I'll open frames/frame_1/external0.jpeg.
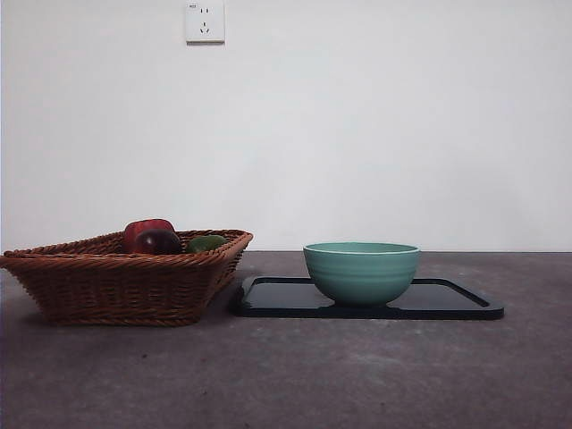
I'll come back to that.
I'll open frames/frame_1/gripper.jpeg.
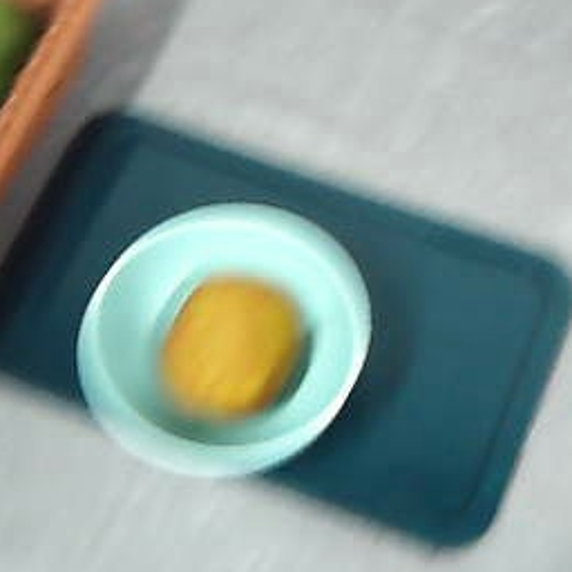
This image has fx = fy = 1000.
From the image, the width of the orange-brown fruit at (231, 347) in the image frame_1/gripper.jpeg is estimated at 5.8cm.
